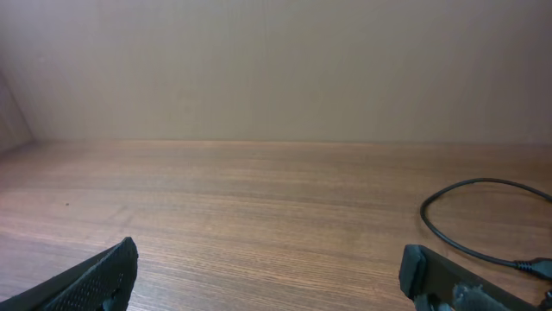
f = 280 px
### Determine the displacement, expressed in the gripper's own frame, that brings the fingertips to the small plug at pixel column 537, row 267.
Right: 26.1 centimetres; down: 14.4 centimetres; forward: 13.4 centimetres

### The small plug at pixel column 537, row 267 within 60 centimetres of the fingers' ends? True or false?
True

